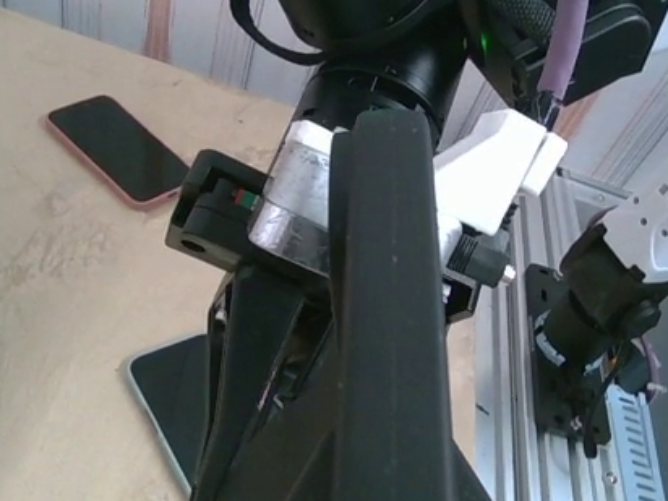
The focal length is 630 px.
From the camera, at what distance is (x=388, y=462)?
6.0 centimetres

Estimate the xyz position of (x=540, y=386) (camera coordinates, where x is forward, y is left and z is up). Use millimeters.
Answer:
(569, -190, -125)

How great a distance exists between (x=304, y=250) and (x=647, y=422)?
56.2cm

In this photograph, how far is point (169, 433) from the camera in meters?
0.445

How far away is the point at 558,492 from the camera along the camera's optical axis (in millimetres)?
505

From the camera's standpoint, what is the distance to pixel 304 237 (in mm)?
129

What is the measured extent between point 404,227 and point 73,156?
59.7cm

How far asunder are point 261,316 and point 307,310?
19 millimetres

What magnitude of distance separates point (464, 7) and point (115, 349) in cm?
37.5

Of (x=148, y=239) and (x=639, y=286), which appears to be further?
(x=148, y=239)

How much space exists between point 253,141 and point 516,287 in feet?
1.061

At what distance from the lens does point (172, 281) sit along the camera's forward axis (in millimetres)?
544

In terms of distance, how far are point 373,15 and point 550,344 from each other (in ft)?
1.520

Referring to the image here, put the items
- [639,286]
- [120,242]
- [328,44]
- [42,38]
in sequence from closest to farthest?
[328,44] → [639,286] → [120,242] → [42,38]

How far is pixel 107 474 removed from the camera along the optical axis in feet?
1.400

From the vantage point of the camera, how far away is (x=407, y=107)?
0.226 meters

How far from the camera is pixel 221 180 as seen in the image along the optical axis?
189 millimetres

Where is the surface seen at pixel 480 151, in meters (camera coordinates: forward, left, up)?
(0.142, -0.034, 0.023)

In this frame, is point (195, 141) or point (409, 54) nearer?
point (409, 54)

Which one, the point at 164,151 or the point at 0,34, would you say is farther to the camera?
the point at 0,34

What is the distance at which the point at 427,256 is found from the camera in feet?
0.237

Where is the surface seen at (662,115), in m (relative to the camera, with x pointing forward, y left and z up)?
(0.757, -0.409, 0.168)

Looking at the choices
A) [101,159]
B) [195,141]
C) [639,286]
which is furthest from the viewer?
[195,141]
